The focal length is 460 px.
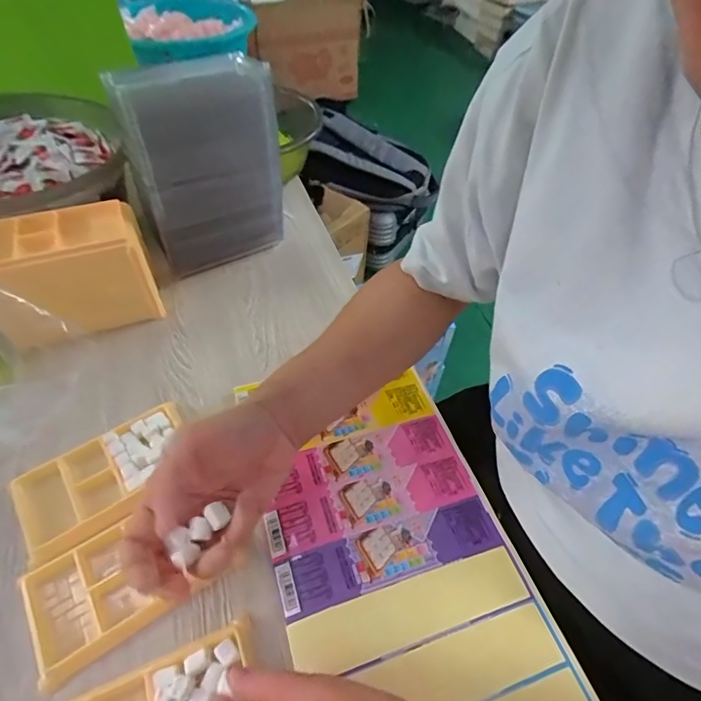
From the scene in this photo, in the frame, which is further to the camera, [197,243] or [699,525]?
[197,243]

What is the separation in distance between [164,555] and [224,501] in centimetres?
4.7

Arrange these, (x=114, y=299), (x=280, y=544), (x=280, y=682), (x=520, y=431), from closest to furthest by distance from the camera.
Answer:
(x=280, y=682), (x=520, y=431), (x=280, y=544), (x=114, y=299)

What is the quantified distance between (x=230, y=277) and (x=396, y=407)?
261 millimetres

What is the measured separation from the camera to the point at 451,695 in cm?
28.3

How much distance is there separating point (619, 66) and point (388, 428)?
296mm

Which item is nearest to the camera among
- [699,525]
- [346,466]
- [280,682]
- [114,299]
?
[699,525]

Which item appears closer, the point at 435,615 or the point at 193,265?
the point at 435,615

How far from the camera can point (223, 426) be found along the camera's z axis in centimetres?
29.1

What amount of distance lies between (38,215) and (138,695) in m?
0.410

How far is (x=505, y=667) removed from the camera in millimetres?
294

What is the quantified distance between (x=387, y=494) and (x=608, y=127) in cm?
28.3

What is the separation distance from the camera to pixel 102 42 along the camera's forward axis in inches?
21.08

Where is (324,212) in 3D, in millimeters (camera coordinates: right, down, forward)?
(-71, -379, 1262)

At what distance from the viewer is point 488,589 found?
0.327m

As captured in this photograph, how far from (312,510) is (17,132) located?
0.628 metres

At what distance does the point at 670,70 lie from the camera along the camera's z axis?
0.620 ft

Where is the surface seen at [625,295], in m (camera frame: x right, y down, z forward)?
(0.136, -0.027, 0.227)

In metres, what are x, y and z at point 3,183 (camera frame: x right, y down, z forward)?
(-0.419, -0.201, 0.554)

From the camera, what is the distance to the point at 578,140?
221 mm

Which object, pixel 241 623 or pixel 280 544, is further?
pixel 280 544

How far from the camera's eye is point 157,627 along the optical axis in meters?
0.312

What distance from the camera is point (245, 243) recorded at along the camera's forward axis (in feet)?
1.811
